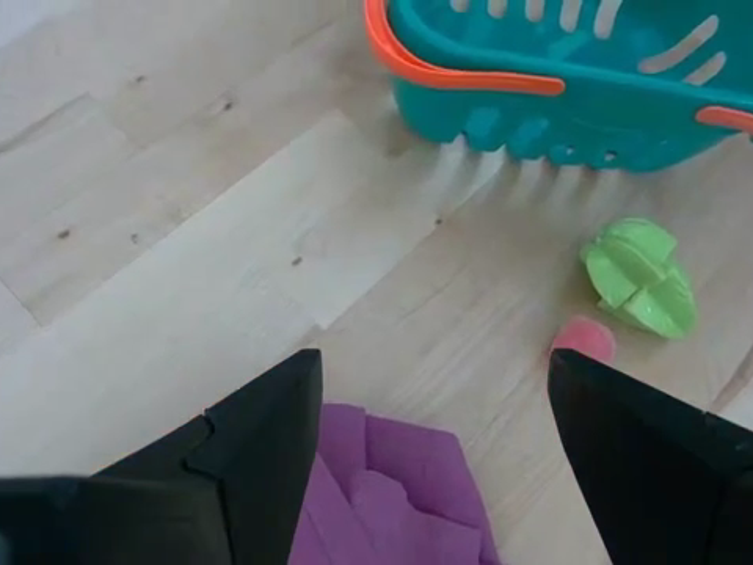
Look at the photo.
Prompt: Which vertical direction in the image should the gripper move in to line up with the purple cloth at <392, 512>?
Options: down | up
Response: down

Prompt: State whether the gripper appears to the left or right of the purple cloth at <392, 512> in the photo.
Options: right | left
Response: right

